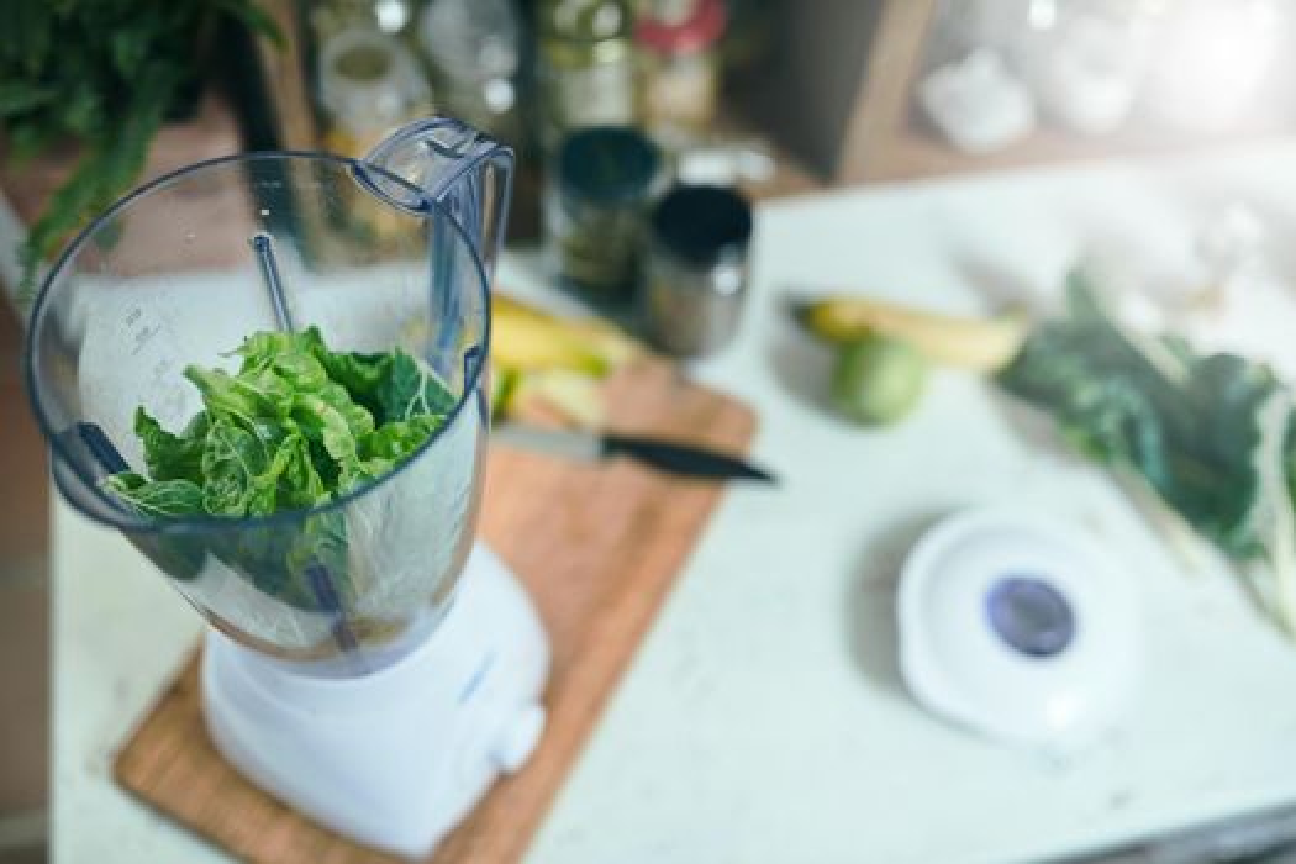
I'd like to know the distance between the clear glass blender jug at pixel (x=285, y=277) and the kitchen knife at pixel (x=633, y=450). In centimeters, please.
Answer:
24.3 cm
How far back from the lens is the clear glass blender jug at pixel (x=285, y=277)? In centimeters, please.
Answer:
83.8 cm
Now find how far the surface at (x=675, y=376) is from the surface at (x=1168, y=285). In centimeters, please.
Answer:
32.2 cm
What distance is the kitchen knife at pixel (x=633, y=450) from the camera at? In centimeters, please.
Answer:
100.5 cm
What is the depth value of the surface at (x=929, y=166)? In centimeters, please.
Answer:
116.5 cm
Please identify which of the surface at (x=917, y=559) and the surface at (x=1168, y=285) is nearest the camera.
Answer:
the surface at (x=917, y=559)
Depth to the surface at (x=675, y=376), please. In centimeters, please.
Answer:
105.2 cm
